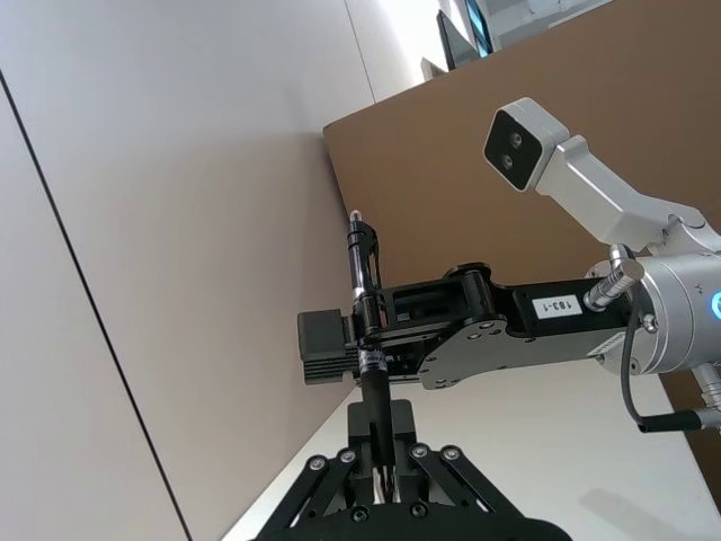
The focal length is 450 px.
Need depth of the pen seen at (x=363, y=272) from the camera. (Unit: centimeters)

17.0cm

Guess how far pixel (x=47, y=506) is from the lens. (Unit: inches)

15.2in

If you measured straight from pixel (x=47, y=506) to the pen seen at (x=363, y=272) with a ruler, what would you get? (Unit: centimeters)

40.9cm

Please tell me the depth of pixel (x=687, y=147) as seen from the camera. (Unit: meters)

0.666m

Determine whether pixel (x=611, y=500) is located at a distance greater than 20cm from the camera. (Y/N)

Y

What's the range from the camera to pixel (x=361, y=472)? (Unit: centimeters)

15.2cm

